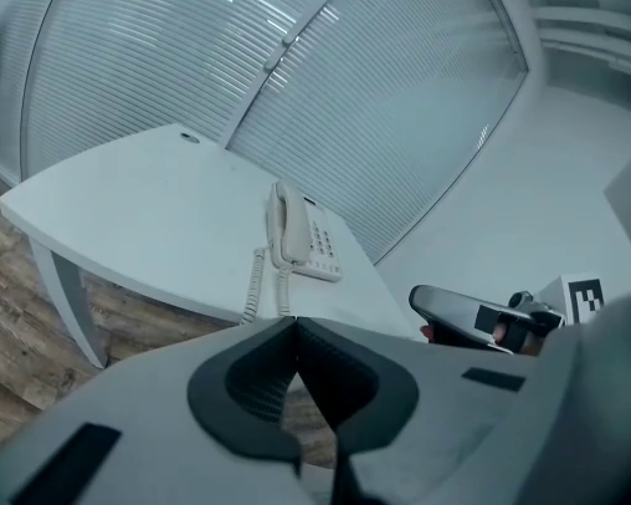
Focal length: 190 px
the depth at the telephone at [301, 235]? (in cm)
Answer:
31.1
How far away from the viewer does the surface at [437, 207] sit? (in cm)
Answer:
97.4
Distance of the surface at [254, 197] from the lens? (in cm)
Answer:
44.0
Is the surface at [162, 341] farther from the camera than the surface at [258, 192], or is it the other way around?
Answer:
surface at [162, 341]
Give the depth of the surface at [442, 172] relative to the camera. (in cm)
Answer:
86.8
Which has more distance from the camera: the surface at [405, 271] or the surface at [153, 256]?
Answer:
surface at [405, 271]
Calculate the distance from the surface at [442, 172] to the telephone at [301, 235]. (in cm)
Answer:
99.4
